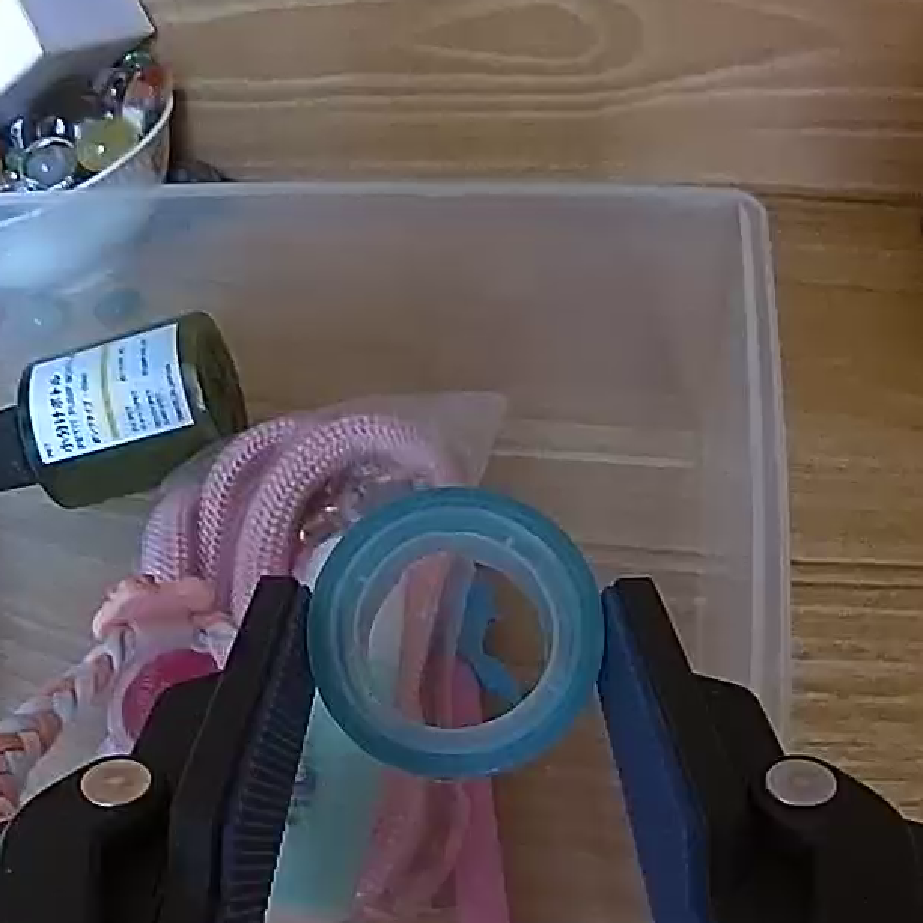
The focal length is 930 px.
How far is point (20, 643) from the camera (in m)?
0.217
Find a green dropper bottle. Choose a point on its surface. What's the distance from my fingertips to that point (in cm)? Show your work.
Where the fingertips would meet: pixel (455, 637), depth ≈ 12.9 cm
Green dropper bottle: pixel (101, 422), depth ≈ 21.5 cm
Forward = object depth − fingertip depth = 21.5 − 12.9 = 8.6 cm
Right of the fingertips ≈ -8.5 cm
Down from the fingertips ≈ -2.6 cm
Straight-line distance = √(forward² + right² + down²) = √(8.6² + (-8.5)² + (-2.6)²) = 12.4 cm
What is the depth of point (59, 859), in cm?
6.4
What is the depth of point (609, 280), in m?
0.210
